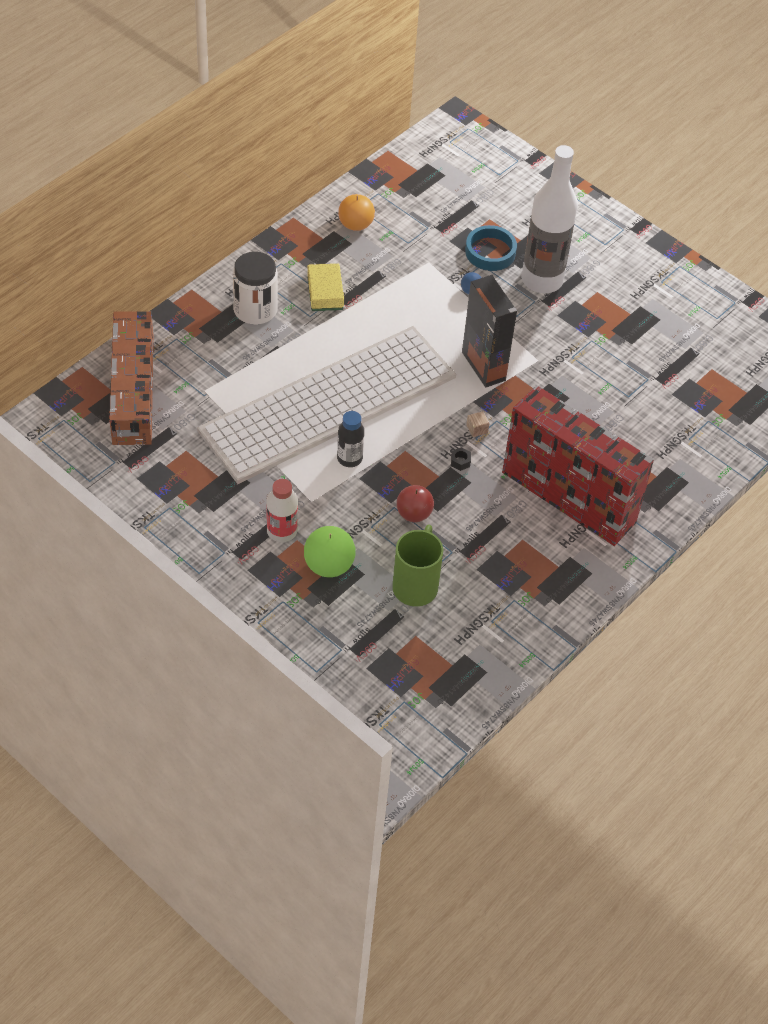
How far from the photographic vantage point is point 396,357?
3043 mm

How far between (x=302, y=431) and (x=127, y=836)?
36.35 inches

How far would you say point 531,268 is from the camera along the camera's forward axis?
313.9 centimetres

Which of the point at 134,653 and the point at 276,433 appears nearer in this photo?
the point at 134,653

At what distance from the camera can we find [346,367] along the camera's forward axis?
302.5cm

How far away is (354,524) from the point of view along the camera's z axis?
285.3 centimetres

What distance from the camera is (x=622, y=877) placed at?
3.523 metres

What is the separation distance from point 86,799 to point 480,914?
794mm

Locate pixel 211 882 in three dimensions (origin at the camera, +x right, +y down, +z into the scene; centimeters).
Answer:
(-30.5, 65.5, 314.8)

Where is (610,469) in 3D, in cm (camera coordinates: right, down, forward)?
(34.7, -6.5, 273.0)

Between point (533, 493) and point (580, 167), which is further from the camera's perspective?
point (580, 167)

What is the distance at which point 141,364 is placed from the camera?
9.655 feet

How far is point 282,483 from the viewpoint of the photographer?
108.28 inches

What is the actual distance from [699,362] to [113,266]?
3.425 ft

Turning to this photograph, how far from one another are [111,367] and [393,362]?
1.564ft

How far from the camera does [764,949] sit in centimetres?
344.9

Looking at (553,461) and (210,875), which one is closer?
(553,461)

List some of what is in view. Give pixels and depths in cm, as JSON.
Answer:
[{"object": "box", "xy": [131, 378], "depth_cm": 292.4}, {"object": "sponge", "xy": [325, 287], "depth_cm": 311.6}]
